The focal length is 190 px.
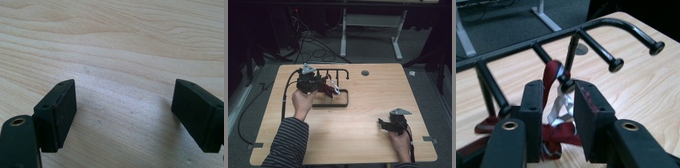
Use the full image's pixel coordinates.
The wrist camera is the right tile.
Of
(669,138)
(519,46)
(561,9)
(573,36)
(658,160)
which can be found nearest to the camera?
(658,160)

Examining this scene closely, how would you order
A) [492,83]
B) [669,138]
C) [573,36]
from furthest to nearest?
[669,138] > [573,36] > [492,83]

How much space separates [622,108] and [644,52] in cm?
19.5

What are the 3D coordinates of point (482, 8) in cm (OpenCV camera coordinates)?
(-81.6, -72.7, 172.2)

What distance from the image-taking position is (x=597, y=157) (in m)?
0.083

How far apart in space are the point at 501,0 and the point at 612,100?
6.234 ft

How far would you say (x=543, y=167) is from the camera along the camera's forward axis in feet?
0.846

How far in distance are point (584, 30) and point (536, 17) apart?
169.1 cm

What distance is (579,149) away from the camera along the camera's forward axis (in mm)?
285

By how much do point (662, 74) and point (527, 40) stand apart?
376 mm

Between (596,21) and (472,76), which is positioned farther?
(472,76)

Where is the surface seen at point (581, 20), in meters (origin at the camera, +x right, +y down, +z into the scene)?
(0.118, -0.586, 1.796)

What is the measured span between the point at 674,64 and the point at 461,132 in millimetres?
466

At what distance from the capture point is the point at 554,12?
183.7 cm

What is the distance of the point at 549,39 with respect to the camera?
0.509 feet

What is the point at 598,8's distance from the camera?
4.507ft

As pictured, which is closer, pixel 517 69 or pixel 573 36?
pixel 573 36

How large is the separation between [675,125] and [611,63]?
0.882ft

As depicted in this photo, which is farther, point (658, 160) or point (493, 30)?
point (493, 30)

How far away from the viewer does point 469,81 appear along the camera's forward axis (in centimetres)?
34.7

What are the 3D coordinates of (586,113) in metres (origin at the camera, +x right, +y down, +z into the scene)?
(0.008, 0.013, 0.085)

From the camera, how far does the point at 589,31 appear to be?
0.518 metres

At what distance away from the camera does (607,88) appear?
15.30 inches
